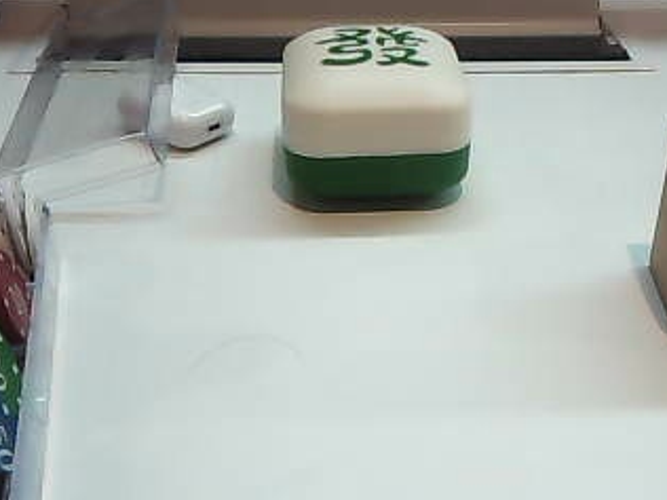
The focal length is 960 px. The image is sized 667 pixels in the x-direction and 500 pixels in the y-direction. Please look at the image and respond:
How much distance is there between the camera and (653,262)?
39.4cm

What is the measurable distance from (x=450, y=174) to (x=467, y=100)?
0.112 feet

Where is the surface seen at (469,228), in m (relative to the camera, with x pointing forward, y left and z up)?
(0.435, -0.062, 0.010)

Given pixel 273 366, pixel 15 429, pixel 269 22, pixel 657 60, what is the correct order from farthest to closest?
pixel 269 22 → pixel 657 60 → pixel 273 366 → pixel 15 429

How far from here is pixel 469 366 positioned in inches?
13.71

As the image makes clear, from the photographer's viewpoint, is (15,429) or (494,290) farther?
(494,290)

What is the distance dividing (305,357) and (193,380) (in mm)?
42

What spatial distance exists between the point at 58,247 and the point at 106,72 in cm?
18.8

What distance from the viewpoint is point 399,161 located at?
435mm

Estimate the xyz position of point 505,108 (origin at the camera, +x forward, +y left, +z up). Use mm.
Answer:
(555, -99, 82)

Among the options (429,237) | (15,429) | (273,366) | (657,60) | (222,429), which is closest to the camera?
(15,429)

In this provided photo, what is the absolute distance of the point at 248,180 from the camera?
1.586 ft

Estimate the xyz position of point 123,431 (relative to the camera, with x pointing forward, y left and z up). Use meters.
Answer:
(0.325, 0.070, -0.061)

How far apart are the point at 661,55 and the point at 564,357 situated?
343 millimetres

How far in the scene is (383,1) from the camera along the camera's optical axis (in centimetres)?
69.2

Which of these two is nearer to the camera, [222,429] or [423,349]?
[222,429]

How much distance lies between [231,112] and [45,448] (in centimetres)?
25.0

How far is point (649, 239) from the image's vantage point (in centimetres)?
42.3

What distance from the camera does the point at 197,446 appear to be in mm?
318

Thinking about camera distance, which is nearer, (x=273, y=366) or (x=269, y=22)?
(x=273, y=366)

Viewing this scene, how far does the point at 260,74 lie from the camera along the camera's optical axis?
609 millimetres

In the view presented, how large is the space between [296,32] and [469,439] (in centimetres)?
43.0

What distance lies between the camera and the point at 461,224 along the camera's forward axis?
439 millimetres
